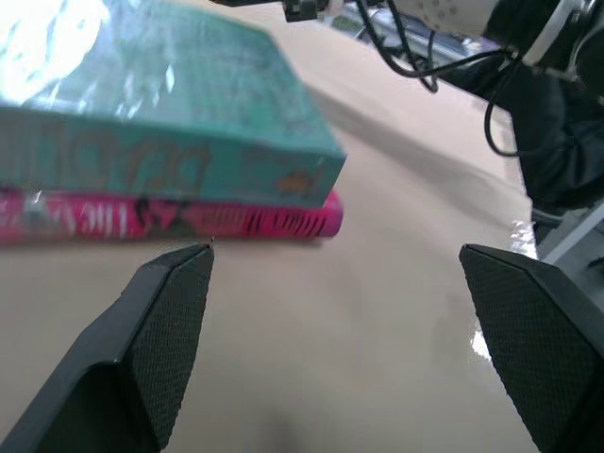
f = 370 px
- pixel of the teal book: <169, 124>
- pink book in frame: Yes.
